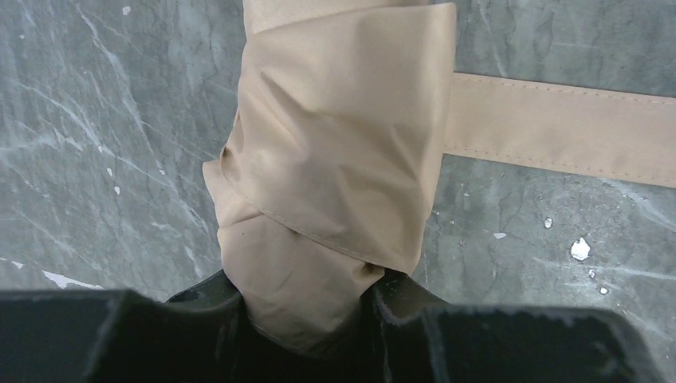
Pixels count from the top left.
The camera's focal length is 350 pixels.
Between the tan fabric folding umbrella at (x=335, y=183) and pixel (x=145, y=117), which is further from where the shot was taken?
Pixel (x=145, y=117)
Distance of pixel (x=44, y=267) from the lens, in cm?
Roughly 22.9 centimetres
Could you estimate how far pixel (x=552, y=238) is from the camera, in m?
Roughly 0.132 metres
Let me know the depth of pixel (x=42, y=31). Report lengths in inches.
Roughly 7.2 inches
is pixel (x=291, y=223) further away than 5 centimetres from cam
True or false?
True
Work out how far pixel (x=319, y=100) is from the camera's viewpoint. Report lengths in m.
Roughly 0.079 metres
